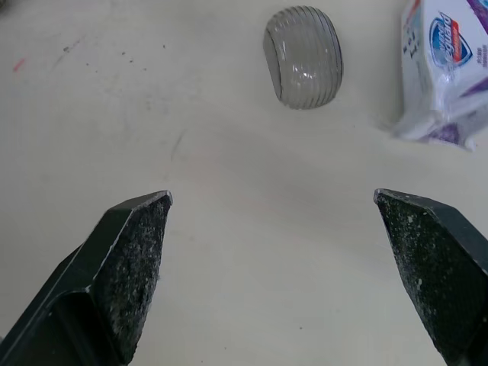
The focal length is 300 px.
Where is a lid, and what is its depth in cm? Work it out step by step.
Position in the image: (303, 57)
Edges: (268, 66), (340, 47)
Size in the image = √((340 − 268)² + (66 − 47)²) = 74 px
True size ≈ 4.5 cm
Distance from the camera = focal length × true size ÷ size in the image = 300 × 4.5 ÷ 74 = 18.2 cm
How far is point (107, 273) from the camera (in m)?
0.06
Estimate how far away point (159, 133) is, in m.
0.18
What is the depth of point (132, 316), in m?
0.07
